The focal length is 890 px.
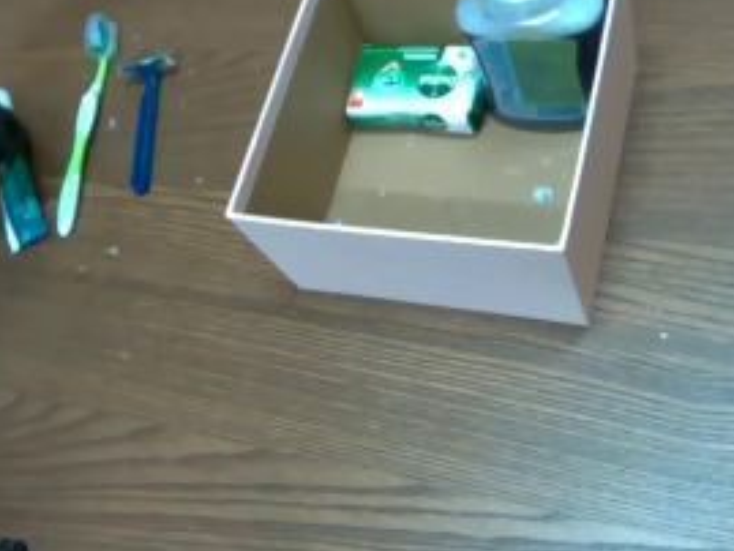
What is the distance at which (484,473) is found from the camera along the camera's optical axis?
48.1 cm

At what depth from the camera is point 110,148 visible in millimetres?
679

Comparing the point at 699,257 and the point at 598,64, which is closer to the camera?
the point at 598,64

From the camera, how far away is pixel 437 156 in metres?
0.57

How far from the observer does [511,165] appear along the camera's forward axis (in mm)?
553

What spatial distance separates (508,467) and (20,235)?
1.306ft

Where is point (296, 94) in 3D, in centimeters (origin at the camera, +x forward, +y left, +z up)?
(52.9, 4.1, 10.7)

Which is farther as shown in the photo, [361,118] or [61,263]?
[61,263]

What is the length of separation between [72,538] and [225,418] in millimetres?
117

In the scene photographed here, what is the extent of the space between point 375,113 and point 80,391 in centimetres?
26.4

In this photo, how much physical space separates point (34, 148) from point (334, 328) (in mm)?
314

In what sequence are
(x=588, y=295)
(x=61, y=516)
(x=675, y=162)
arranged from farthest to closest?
(x=61, y=516) → (x=675, y=162) → (x=588, y=295)

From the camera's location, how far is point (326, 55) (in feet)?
1.83

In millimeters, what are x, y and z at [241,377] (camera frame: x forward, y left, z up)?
(559, 77, -63)

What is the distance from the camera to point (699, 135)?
521 millimetres

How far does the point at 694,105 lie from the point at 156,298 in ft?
1.21

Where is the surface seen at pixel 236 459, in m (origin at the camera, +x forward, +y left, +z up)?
(0.536, 0.077, -0.110)

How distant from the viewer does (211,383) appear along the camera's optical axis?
22.19 inches

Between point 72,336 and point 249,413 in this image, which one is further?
point 72,336

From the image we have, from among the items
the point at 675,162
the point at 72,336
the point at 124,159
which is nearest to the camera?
the point at 675,162

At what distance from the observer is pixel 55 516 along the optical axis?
0.56 metres

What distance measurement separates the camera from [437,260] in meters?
0.45

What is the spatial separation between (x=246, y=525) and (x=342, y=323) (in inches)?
5.13
